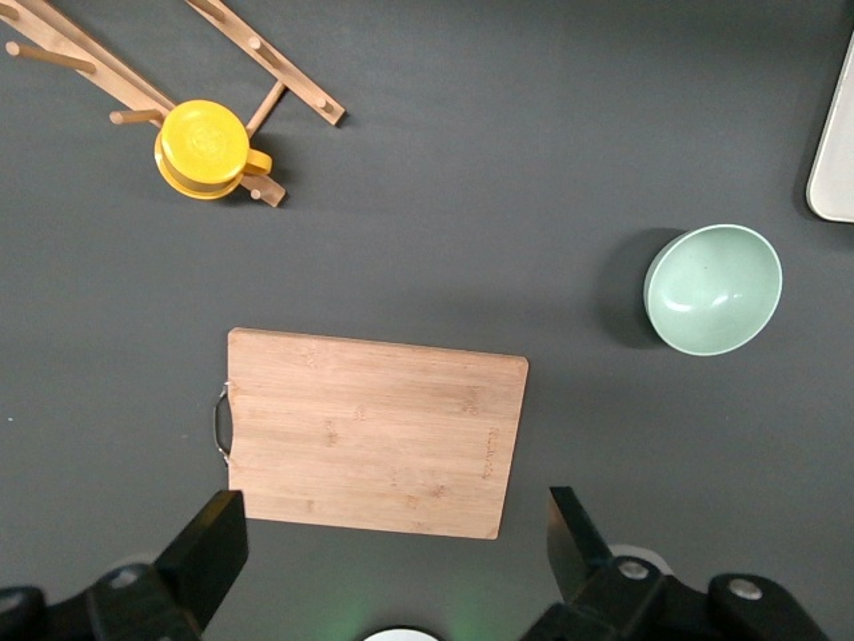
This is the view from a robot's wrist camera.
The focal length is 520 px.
The wooden cutting board has a width of 32.5 cm.
The camera is separated from the wooden cutting board by 59.5 cm.
